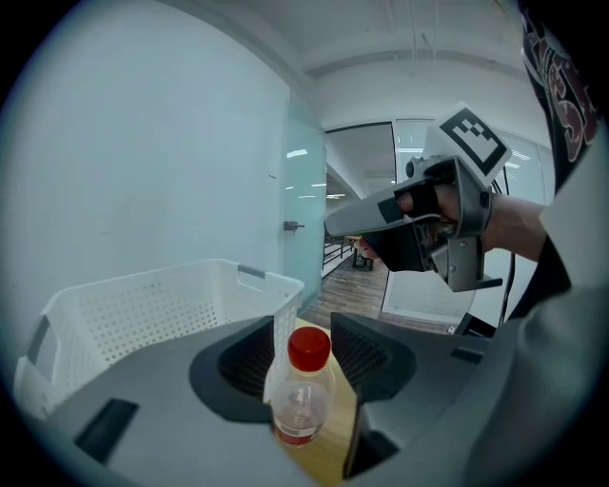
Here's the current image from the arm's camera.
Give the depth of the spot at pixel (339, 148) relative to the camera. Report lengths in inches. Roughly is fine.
About 91 in.

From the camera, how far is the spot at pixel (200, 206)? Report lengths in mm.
656 mm, roughly.

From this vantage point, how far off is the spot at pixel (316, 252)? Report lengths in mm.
I'd estimate 1768 mm.

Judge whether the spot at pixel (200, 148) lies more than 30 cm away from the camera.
yes

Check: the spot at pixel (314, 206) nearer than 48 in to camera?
no

